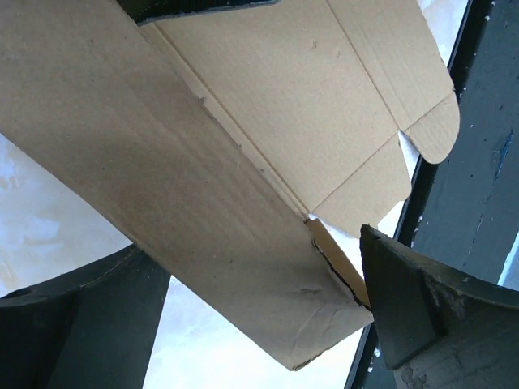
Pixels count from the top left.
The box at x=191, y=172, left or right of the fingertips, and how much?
About 2.4 centimeters left, I think.

